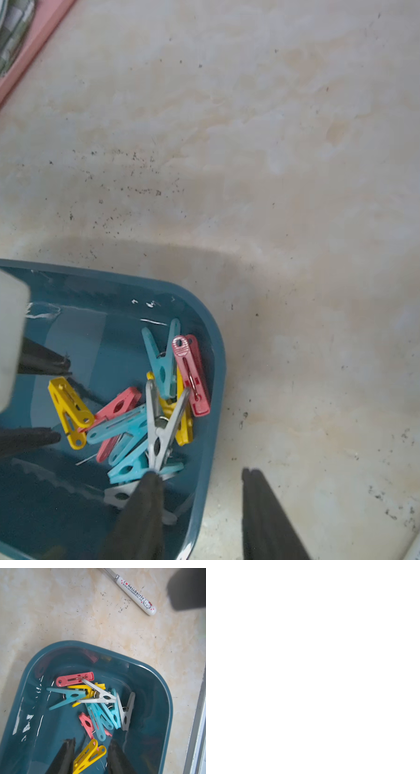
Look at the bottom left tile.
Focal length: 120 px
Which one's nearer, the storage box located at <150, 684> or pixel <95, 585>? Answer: storage box located at <150, 684>
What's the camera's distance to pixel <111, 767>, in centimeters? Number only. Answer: 7.9
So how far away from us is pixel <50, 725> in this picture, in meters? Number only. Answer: 0.153
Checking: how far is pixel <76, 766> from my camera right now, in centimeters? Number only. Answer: 15.0
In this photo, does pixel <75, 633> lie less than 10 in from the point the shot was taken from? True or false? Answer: True
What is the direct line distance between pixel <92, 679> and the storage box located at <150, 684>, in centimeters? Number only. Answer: 7.4
